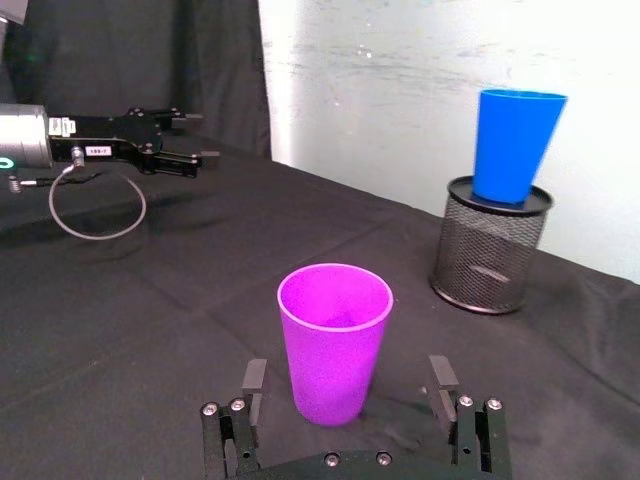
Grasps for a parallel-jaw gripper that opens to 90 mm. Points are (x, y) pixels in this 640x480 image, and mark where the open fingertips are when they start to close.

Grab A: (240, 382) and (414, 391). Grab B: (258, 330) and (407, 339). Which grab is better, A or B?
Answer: B

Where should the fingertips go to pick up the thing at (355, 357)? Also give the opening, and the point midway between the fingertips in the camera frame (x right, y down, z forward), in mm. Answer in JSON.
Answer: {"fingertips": [[260, 330], [405, 341]], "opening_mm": 83, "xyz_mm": [8, 54, 225]}

